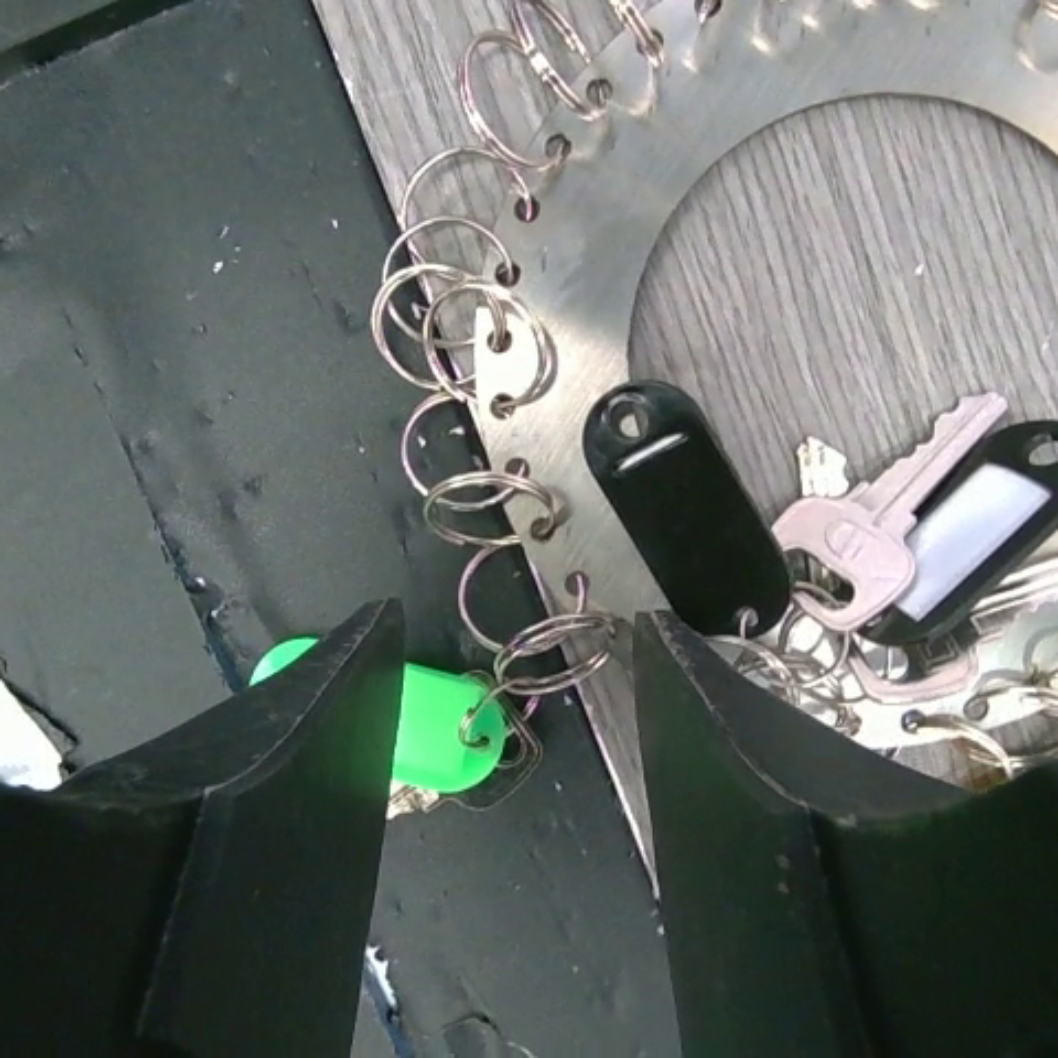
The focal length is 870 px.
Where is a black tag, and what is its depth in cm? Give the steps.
Pixel: (657, 463)
Edges: (634, 541), (739, 481)
Apparent size = sqrt((739 - 634)**2 + (541 - 481)**2) = 121 px
Real size ~ 2.0 cm
Distance = focal length * real size / apparent size = 870 * 2.0 / 121 = 14.4 cm
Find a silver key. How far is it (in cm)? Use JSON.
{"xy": [854, 534], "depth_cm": 14.8}
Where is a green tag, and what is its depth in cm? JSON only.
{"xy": [433, 759], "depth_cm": 15.9}
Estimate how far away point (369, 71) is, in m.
0.148
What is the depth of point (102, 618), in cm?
16.2
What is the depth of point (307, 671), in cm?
10.7
